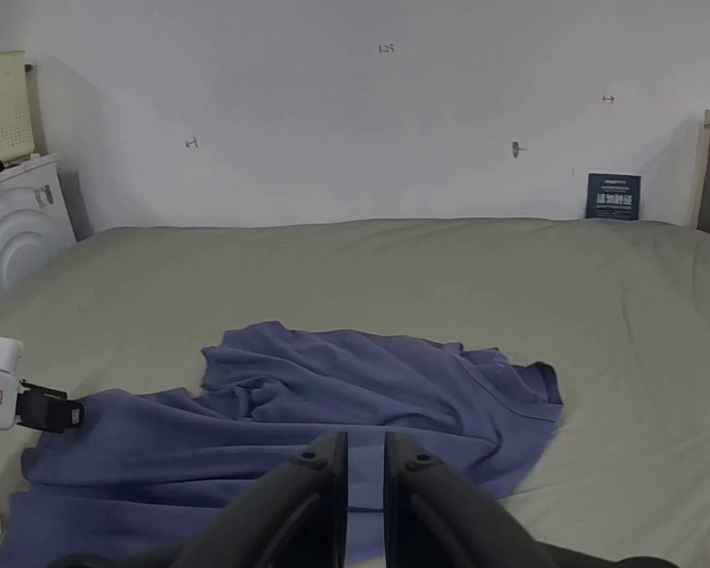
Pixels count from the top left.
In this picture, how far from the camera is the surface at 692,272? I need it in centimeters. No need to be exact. around 55 cm
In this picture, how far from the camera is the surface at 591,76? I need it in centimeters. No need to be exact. around 77 cm
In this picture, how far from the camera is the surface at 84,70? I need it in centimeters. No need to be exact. around 103 cm
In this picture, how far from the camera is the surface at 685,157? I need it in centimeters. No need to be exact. around 79 cm
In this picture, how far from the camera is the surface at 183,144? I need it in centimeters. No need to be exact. around 110 cm
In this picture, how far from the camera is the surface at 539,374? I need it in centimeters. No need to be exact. around 39 cm
